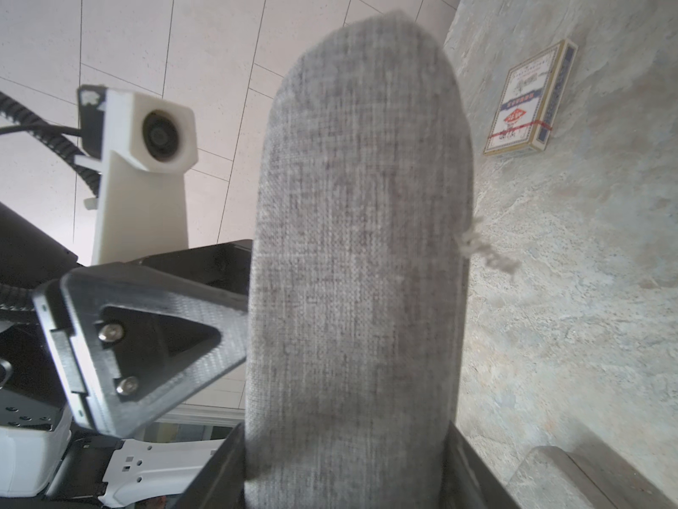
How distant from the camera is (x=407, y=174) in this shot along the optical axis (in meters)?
0.063

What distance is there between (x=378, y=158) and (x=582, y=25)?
0.361 metres

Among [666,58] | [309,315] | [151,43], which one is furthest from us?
[151,43]

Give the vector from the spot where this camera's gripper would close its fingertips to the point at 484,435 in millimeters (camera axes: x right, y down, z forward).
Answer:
(139, 107, 171)

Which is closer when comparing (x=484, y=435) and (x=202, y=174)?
(x=484, y=435)

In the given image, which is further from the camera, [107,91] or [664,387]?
[664,387]

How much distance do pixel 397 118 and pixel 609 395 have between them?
24.2 cm

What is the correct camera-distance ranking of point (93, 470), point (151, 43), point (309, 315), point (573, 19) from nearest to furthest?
point (309, 315), point (573, 19), point (93, 470), point (151, 43)

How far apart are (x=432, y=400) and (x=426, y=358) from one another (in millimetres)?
11

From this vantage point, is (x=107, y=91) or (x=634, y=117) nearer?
(x=107, y=91)

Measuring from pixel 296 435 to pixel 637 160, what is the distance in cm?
28.7

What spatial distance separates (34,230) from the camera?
0.574ft

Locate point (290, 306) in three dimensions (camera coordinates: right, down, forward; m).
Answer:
(-0.012, 0.012, 0.070)

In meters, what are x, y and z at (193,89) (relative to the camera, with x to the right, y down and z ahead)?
(-0.265, -0.277, 0.532)

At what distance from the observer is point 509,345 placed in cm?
26.5

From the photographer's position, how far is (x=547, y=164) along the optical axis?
277 mm

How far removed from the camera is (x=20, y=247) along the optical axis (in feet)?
0.546

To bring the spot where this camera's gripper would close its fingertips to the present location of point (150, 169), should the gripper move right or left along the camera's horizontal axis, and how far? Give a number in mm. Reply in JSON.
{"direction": "left", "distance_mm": 93}

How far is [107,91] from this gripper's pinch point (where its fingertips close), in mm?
168

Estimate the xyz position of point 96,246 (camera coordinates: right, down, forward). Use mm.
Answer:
(-118, -3, 139)

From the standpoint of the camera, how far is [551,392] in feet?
0.726

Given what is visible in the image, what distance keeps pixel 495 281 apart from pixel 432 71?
0.281 m

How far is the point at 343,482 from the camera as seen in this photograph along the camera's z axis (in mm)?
69

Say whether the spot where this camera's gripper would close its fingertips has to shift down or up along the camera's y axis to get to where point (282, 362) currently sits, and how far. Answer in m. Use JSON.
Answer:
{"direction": "up", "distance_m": 0.030}

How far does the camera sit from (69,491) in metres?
0.328

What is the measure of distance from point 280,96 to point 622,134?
282mm

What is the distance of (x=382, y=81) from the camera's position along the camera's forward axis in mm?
63
